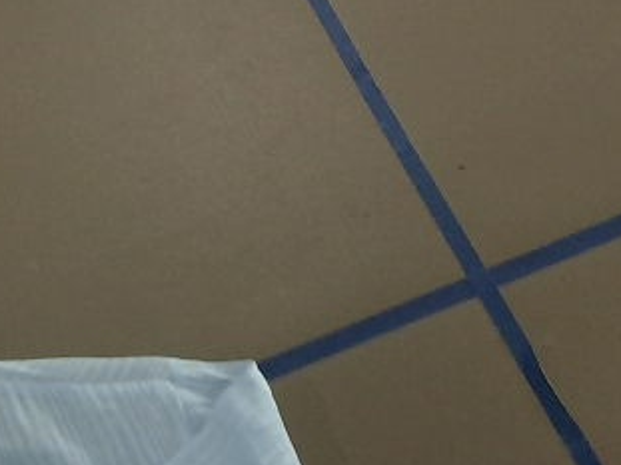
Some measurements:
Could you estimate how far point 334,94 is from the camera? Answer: 48.6cm.
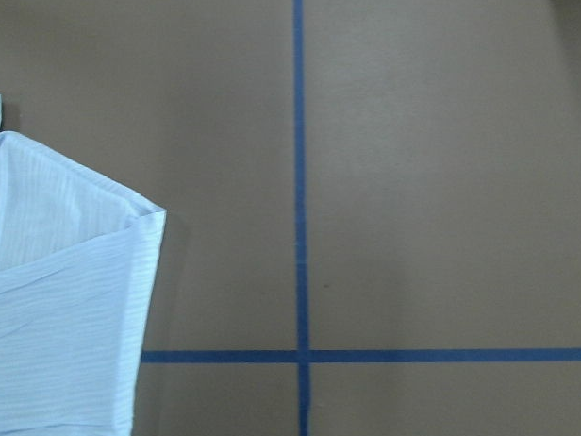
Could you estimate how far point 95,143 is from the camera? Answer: 42.5cm.
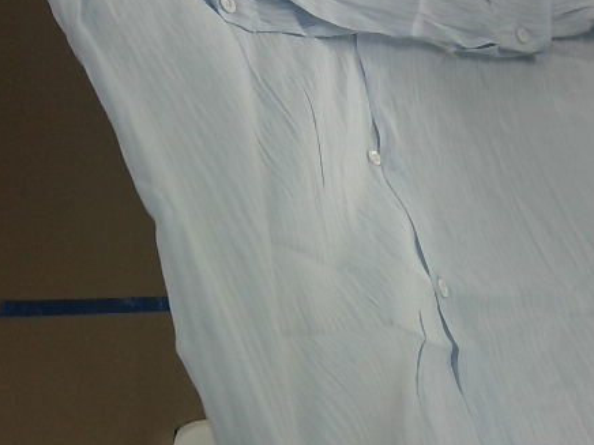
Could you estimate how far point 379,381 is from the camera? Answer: 34.1cm.
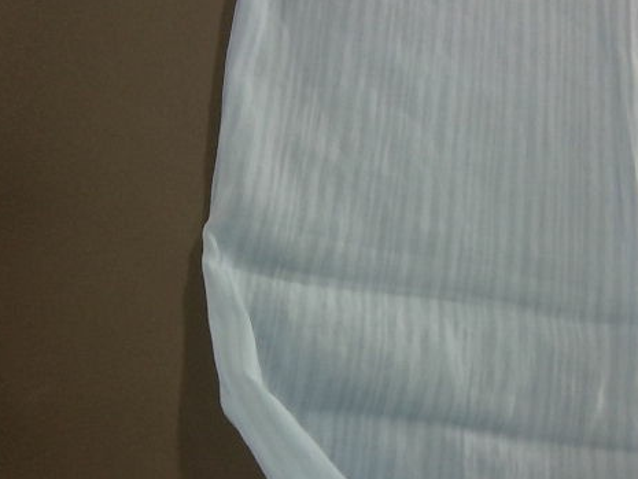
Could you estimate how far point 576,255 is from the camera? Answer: 21.8cm.
